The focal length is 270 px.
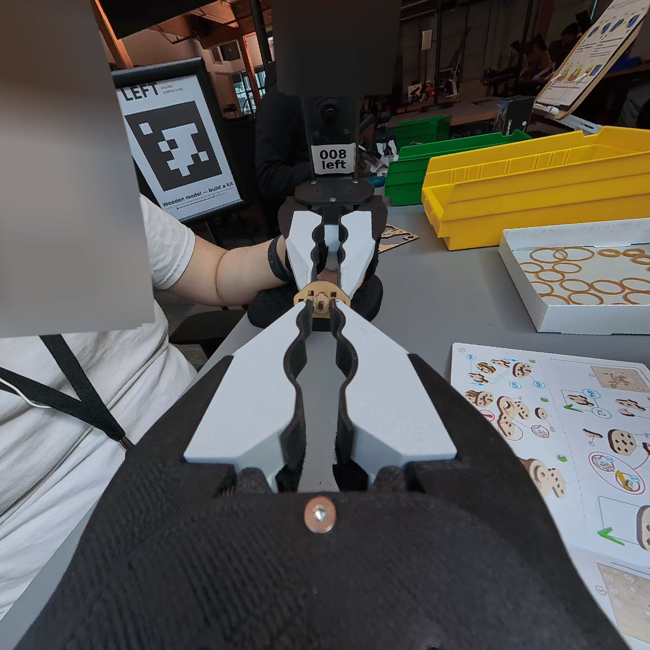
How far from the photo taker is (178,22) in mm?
4762

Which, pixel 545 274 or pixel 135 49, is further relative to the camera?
pixel 135 49

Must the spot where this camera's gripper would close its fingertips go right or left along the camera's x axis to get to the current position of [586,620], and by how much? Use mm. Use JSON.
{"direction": "right", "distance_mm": 42}

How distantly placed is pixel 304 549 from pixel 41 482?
0.35 meters

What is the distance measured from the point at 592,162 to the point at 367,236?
13.38 inches

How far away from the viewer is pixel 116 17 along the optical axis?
394.7cm

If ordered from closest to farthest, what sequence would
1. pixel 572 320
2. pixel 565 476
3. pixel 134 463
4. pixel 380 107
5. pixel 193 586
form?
pixel 193 586 → pixel 134 463 → pixel 565 476 → pixel 572 320 → pixel 380 107

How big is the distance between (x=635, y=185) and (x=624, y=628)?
17.93 inches

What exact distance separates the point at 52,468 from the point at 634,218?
74.0cm

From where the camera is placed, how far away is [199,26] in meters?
4.98

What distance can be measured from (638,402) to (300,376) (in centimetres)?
26.5

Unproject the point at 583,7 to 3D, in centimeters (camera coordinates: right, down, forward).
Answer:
(403.4, -494.2, 425.1)

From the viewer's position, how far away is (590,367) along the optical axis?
0.745 ft

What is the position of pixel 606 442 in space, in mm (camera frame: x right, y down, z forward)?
(180, 75, 174)

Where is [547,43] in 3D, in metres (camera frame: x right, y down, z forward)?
(3.556, -4.490, 4.350)

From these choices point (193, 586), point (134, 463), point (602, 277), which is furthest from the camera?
point (602, 277)

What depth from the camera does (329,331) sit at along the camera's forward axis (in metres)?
0.34

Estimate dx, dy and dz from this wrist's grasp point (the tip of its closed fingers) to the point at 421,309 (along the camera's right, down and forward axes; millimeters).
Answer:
(119, -5, 178)

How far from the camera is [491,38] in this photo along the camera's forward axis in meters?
4.71

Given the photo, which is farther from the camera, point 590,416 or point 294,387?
point 590,416

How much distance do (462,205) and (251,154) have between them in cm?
111.0

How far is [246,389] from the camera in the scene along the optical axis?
0.268 ft

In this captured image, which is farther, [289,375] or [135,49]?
[135,49]

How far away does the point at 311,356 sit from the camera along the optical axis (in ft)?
1.00

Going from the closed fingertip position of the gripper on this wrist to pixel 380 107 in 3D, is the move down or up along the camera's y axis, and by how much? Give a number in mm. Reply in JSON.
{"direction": "up", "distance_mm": 2926}

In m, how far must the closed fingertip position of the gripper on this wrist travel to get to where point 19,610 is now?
0.27

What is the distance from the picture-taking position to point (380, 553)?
0.149ft
